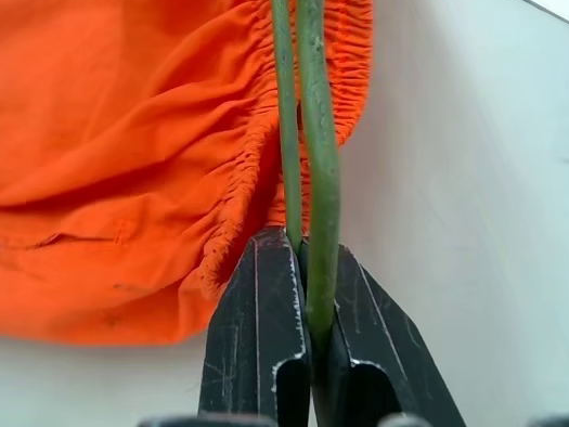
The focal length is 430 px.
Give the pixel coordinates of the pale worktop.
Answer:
(486,175)

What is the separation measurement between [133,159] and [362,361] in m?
0.102

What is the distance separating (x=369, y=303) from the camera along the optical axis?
0.224ft

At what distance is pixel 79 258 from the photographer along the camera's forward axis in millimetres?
135

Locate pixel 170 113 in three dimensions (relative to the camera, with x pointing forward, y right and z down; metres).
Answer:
(0.131, -0.035, -0.031)

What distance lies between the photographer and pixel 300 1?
0.215 ft

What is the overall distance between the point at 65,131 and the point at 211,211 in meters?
0.076

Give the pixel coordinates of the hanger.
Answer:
(319, 175)

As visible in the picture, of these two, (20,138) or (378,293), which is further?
(20,138)

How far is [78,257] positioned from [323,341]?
0.101 meters

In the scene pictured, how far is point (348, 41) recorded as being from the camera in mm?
117

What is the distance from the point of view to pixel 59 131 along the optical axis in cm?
15.4

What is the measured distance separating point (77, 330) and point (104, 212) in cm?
3.7

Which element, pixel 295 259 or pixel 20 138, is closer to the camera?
pixel 295 259

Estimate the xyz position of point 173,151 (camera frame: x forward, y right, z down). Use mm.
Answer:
(129, -34, -19)

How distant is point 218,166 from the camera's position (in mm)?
123

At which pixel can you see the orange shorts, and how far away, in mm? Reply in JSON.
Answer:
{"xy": [86, 123], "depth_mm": 150}

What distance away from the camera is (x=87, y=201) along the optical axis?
0.142m

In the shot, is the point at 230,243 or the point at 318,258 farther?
the point at 230,243

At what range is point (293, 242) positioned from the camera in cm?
8.3
